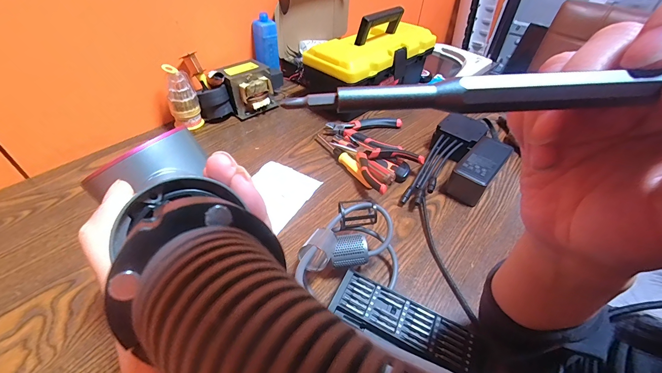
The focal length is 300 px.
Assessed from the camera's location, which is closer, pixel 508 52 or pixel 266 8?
pixel 266 8

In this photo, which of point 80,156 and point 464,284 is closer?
point 464,284

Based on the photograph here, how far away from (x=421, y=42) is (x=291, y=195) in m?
0.447

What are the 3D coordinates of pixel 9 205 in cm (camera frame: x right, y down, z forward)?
(-45.2, 2.7, 41.8)

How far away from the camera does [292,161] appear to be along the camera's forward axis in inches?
20.32

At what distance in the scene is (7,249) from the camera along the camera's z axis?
14.47 inches

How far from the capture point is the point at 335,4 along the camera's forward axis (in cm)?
76.0

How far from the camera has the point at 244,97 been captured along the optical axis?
0.580 metres

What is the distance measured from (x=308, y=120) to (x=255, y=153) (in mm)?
144

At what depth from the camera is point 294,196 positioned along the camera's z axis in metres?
0.457

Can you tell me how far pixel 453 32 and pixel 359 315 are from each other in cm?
162.8

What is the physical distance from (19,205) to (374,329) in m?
0.512

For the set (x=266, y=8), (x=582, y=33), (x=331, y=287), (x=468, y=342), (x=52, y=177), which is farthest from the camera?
(x=266, y=8)

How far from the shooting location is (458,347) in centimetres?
30.2

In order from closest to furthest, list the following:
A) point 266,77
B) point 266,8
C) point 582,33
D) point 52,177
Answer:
point 52,177, point 266,77, point 582,33, point 266,8

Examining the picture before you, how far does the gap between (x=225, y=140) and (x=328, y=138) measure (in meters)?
0.192

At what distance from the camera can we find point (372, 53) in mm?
582

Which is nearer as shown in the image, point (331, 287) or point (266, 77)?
point (331, 287)

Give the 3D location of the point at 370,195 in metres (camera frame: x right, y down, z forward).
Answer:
(0.062, 0.014, 0.468)

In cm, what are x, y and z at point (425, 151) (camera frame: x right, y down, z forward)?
(17.5, -6.5, 55.4)

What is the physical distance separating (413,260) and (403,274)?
2.5 cm

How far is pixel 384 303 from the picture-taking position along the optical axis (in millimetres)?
328

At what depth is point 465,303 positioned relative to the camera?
0.345m
